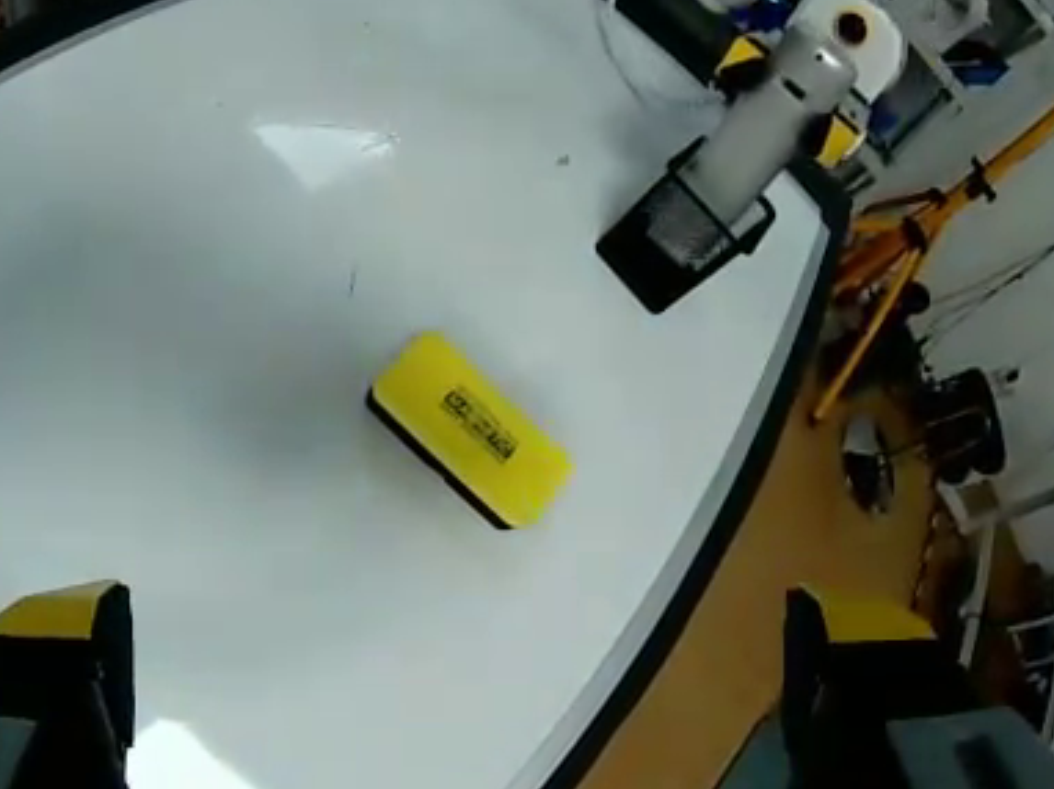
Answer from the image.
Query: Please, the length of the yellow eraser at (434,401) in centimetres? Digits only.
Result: 10.9
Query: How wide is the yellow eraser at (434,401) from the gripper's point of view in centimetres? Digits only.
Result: 5.3
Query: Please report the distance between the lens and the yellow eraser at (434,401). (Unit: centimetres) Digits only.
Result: 29.5
